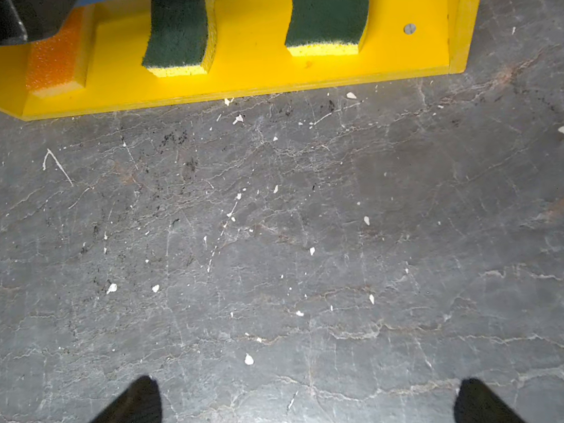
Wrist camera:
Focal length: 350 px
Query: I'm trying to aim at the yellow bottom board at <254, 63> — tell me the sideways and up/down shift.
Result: left by 1.9 inches; up by 1.7 inches
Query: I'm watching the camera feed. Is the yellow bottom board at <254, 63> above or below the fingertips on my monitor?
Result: above
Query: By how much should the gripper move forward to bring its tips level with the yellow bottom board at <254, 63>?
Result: 11.4 inches
